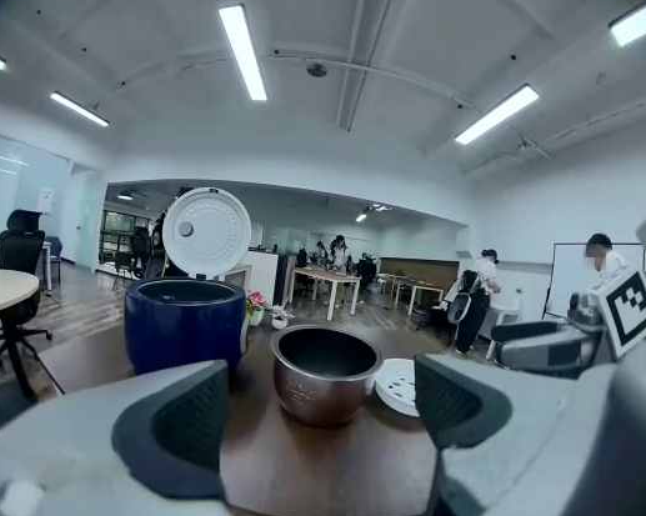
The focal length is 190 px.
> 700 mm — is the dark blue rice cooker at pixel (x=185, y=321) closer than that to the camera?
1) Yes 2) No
1) Yes
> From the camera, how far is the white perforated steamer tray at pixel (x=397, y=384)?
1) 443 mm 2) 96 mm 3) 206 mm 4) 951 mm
1) 443 mm
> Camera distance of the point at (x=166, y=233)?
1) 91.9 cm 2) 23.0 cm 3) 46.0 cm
3) 46.0 cm
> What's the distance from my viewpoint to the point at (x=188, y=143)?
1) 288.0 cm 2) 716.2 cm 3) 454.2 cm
1) 288.0 cm
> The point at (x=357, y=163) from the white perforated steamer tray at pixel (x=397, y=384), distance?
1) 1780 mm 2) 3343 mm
2) 3343 mm
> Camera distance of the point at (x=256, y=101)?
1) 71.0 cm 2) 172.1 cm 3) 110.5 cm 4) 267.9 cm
4) 267.9 cm
